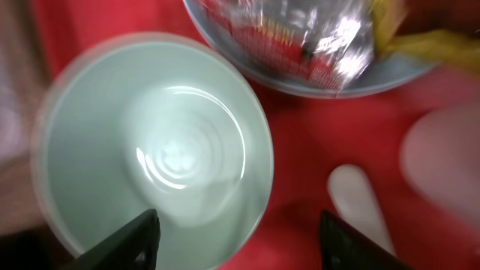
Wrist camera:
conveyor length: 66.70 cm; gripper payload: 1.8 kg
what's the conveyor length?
The conveyor length is 66.70 cm.
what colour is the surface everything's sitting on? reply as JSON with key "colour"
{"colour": "red"}
Which side of the fingers is the white spoon at (360, 202) on, and how far over (cm)?
right by 7.1 centimetres
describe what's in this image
A blurry top-down view of an empty pale green bowl on a red surface, with a dish of shiny wrapped items, a pale spoon-like utensil and a pale rounded object nearby, and dark gripper tips at the bottom edge.
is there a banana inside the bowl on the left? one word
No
Which way must you shift to be aligned with the mint bowl at (157, 150): left or right?
left
